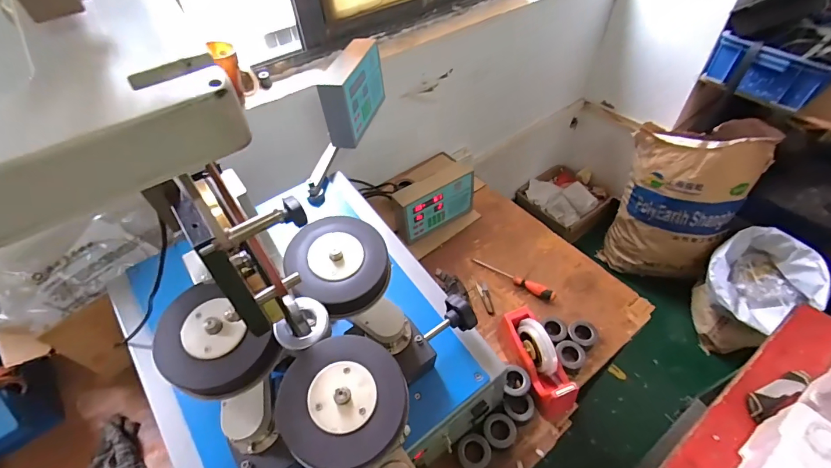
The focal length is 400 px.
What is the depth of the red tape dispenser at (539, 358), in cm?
80.0
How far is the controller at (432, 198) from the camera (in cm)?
108.1
